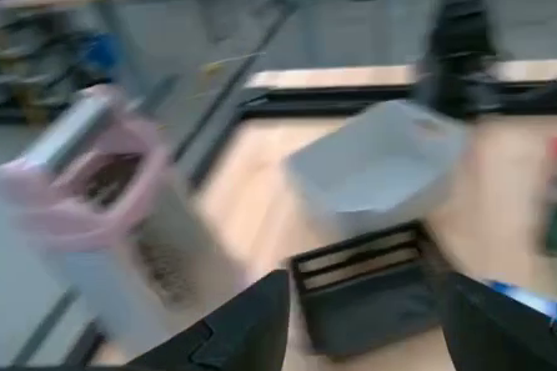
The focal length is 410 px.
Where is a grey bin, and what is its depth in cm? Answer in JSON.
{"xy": [369, 174], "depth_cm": 56.9}
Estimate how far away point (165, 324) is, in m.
0.354
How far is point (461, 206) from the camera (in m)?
0.504
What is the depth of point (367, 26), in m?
3.001
